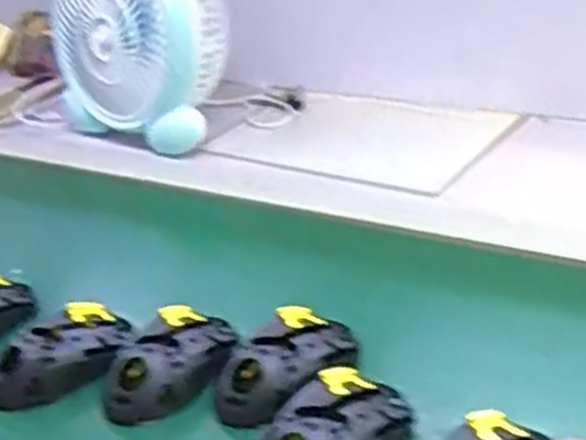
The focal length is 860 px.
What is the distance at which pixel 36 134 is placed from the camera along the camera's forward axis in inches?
44.65

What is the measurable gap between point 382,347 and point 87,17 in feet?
1.67

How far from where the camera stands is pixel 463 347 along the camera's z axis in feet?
2.69

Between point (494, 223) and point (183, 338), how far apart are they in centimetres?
31.6

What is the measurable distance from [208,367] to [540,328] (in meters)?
0.33

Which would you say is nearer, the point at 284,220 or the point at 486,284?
the point at 486,284

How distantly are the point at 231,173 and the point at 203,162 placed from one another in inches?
1.67

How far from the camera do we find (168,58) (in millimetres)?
935

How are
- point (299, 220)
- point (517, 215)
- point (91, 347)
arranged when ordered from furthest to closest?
point (299, 220) → point (517, 215) → point (91, 347)

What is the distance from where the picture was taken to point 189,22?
36.91 inches

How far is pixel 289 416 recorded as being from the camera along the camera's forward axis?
0.52 m

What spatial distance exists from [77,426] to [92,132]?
0.54 meters

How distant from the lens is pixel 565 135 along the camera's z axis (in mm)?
915

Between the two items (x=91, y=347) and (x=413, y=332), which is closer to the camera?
(x=91, y=347)

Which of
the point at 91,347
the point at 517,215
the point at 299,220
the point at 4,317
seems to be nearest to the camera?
the point at 91,347

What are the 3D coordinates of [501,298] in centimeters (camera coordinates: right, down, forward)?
(18.9, 7.2, 78.9)

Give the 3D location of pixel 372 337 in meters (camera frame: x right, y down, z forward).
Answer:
(0.081, 0.120, 0.881)

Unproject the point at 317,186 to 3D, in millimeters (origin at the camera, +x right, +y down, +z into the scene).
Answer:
(24, -34, 886)

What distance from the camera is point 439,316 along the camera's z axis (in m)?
0.83

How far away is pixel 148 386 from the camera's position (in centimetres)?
58.6

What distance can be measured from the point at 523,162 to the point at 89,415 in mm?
506

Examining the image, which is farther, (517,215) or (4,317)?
(517,215)

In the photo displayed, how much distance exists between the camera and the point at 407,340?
2.789 ft
